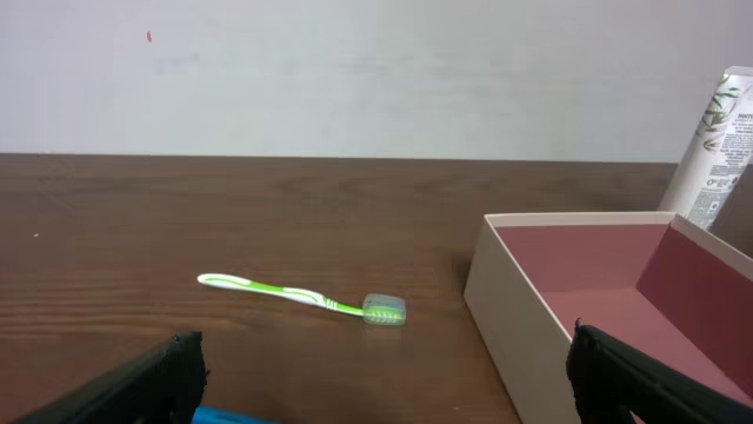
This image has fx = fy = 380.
[request] The white tube and the green-and-white toothbrush, which one is more close to the robot fingers?
[reply] The green-and-white toothbrush.
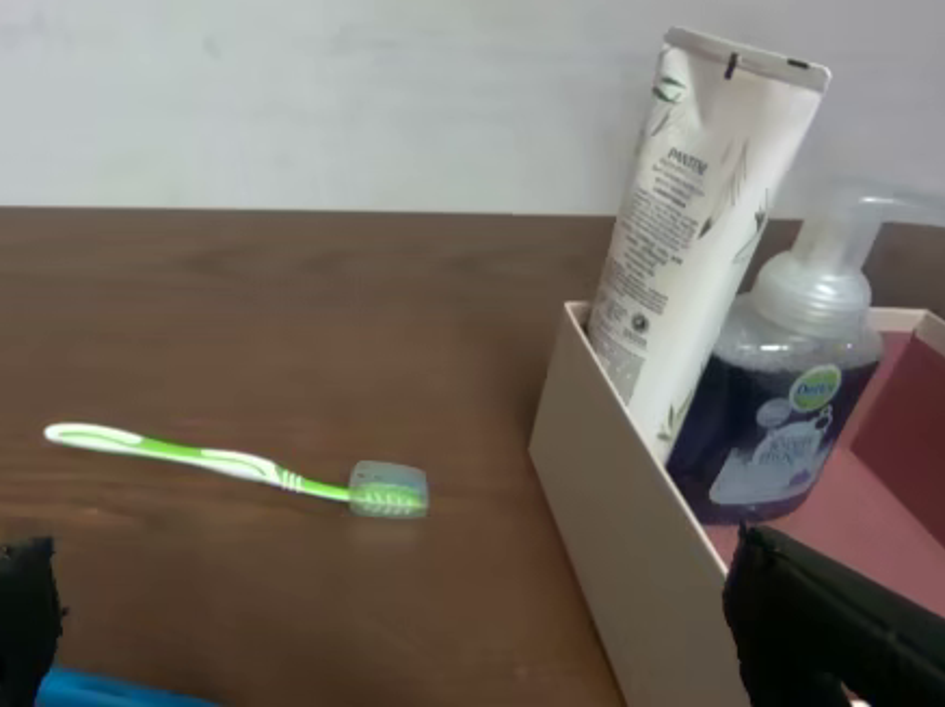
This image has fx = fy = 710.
[request] The white tube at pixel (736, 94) and the bottle at pixel (799, 347), which one is more close to the robot fingers?
[reply] The white tube.
